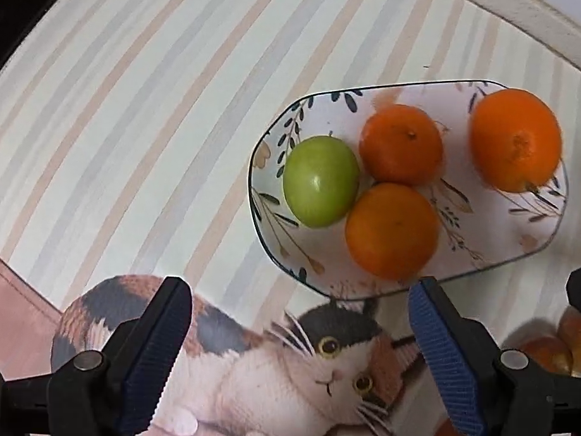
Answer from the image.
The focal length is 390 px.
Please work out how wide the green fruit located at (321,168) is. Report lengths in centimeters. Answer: 4.9 centimetres
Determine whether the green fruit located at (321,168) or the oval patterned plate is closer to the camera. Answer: the green fruit
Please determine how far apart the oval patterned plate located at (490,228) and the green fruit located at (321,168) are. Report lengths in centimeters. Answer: 16.1 centimetres
